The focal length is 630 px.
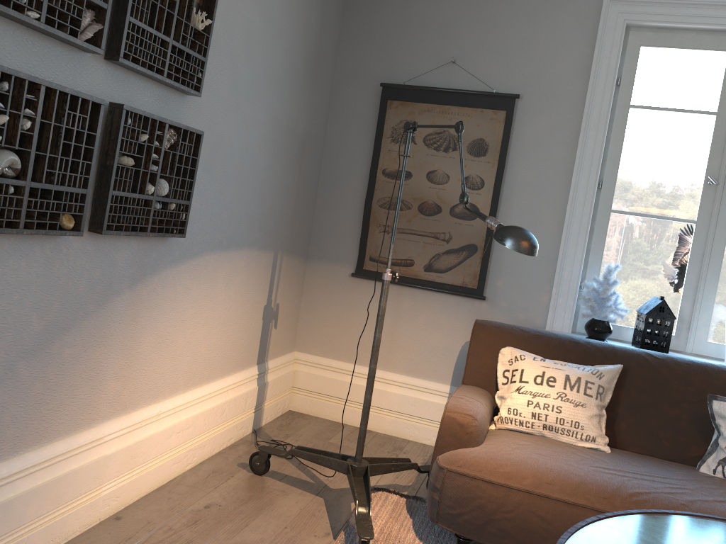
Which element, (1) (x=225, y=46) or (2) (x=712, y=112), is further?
(2) (x=712, y=112)

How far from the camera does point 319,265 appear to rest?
12.5 ft

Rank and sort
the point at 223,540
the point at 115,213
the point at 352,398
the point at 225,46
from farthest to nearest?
1. the point at 352,398
2. the point at 225,46
3. the point at 223,540
4. the point at 115,213

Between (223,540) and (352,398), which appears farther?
(352,398)

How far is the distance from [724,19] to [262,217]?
2.50 m

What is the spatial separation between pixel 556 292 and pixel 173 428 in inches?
80.7

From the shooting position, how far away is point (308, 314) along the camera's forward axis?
3834 millimetres

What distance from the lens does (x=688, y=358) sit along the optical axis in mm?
2743

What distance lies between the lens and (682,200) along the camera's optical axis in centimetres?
326

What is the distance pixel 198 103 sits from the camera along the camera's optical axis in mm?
2459

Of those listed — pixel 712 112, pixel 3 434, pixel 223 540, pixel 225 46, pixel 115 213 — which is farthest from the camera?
pixel 712 112

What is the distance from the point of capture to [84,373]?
82.5 inches

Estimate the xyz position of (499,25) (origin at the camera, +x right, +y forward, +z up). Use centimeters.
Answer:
(75, 346, 134)

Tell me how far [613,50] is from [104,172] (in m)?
2.63

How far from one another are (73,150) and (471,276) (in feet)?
7.35

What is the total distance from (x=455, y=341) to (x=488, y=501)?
1.42 m

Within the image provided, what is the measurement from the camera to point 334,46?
12.0 ft

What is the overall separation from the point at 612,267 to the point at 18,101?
8.81ft

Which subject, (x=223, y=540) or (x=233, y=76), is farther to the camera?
(x=233, y=76)

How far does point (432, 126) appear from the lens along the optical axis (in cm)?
242

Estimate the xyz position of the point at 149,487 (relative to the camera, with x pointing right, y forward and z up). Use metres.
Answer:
(-0.85, 2.51, -0.88)

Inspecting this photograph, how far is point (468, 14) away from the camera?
3.51 meters

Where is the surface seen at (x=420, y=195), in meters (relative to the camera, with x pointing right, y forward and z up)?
(0.33, 3.57, 0.41)
